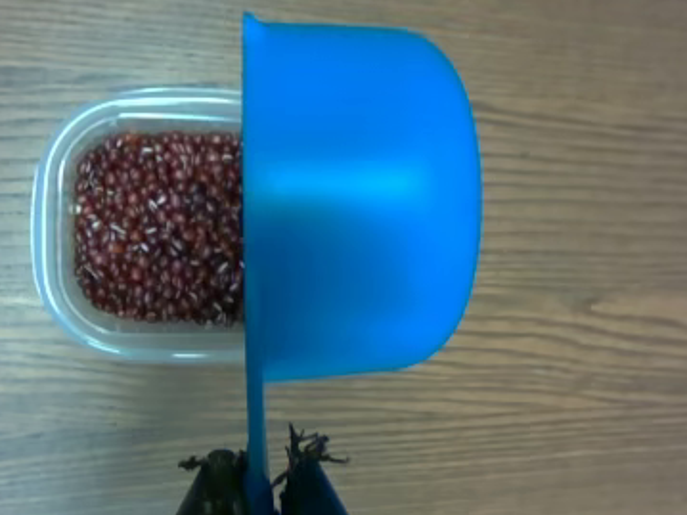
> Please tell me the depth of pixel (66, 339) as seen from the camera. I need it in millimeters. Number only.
318
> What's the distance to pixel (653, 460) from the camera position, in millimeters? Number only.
437
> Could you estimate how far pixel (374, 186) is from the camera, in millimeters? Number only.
112
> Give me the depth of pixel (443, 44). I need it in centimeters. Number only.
37.9
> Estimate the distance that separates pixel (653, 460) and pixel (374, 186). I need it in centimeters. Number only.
41.0
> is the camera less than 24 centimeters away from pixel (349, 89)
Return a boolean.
True
